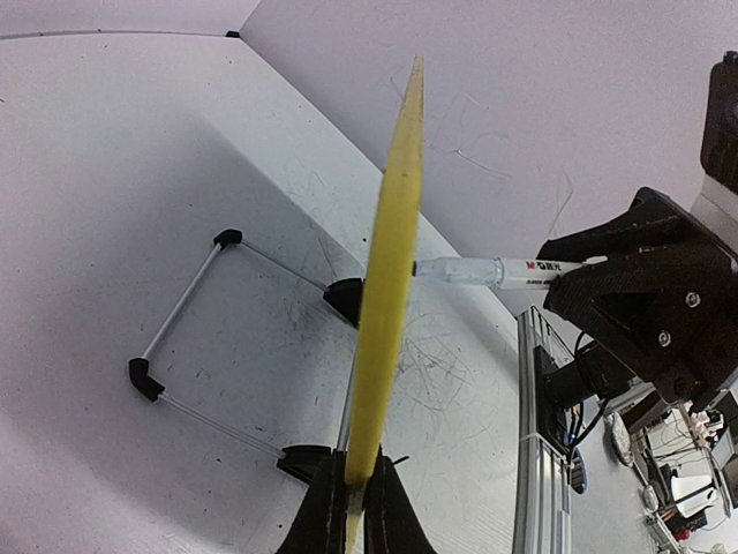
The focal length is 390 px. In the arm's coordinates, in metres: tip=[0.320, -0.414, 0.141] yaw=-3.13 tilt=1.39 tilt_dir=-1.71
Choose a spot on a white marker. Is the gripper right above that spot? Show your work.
White marker: at (501, 271)
Spot straight below the gripper: (191, 528)
Offset right in the image ≈ 0.021 m
Offset up in the image ≈ 0.054 m
Image right, in the arm's axes = (cos(yaw), sin(yaw)) = (cos(-3.13), sin(-3.13)) = (-1.000, -0.012)
Image up, in the arm's axes = (-sin(yaw), cos(yaw)) = (0.012, -1.000)
Move = offset right · image right + offset up · image up = 0.021 · (-1.000, -0.012) + 0.054 · (0.012, -1.000) = (-0.020, -0.054) m
Target = tip + move = (0.320, -0.414) + (-0.020, -0.054) = (0.300, -0.468) m
Distance to move = √((-0.020)² + (-0.054)²) = 0.058 m
Lined up (within 0.02 m)? 0.058 ≥ 0.02, so no
